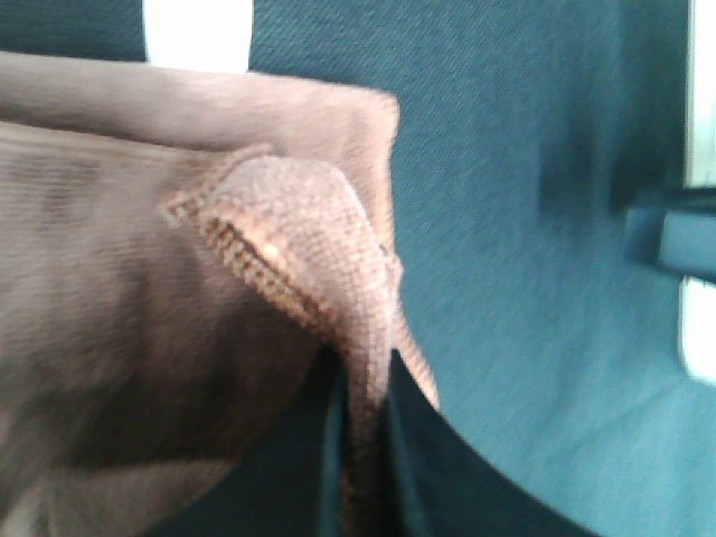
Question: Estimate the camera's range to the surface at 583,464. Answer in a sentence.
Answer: The surface at 583,464 is at a depth of 300 millimetres.

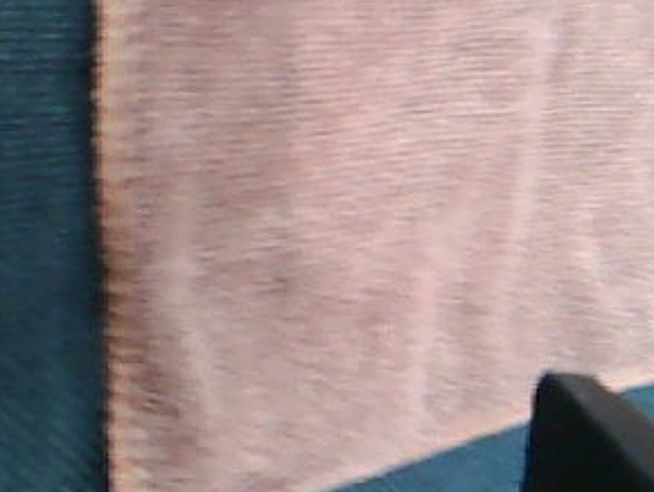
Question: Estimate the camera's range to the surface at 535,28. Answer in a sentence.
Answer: The surface at 535,28 is at a depth of 208 millimetres.

